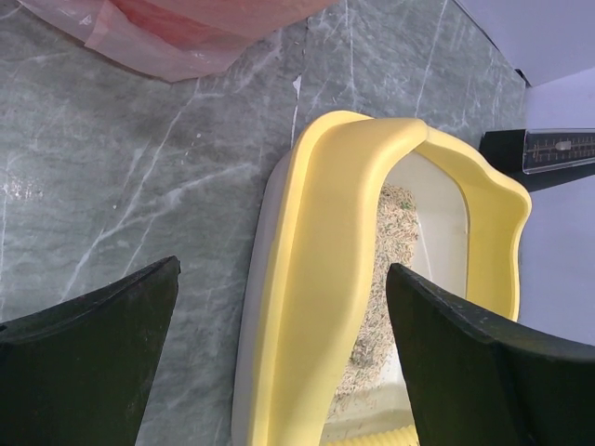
Is the separation between the litter box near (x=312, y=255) and the tool tip below 43 mm?
Options: Yes | No

No

